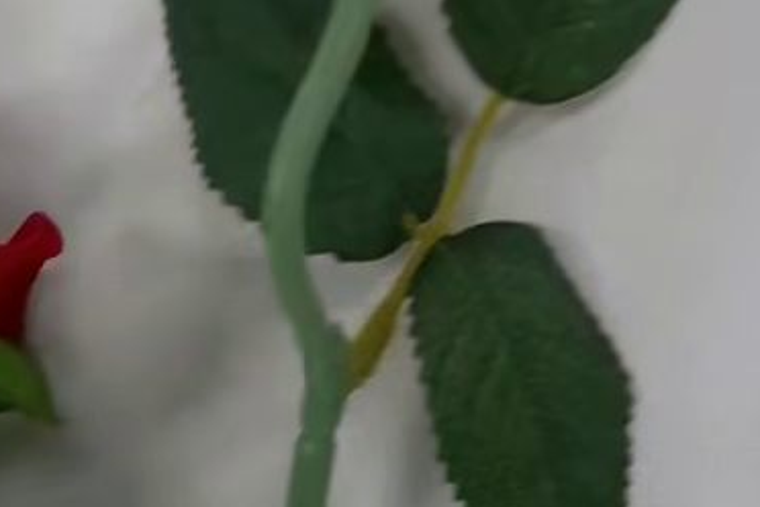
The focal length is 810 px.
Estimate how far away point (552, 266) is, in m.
0.115
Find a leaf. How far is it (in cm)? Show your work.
Position in the image: (530, 413)
Endpoints: (437, 442), (630, 398)
Size in the image = sqrt((630 - 437)^2 + (442 - 398)^2) = 198 px
Real size ≈ 2.9 cm
Depth = focal length * real size / size in the image = 810 * 2.9 / 198 = 11.9 cm
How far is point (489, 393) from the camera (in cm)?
11.1
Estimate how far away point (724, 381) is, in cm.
11.3
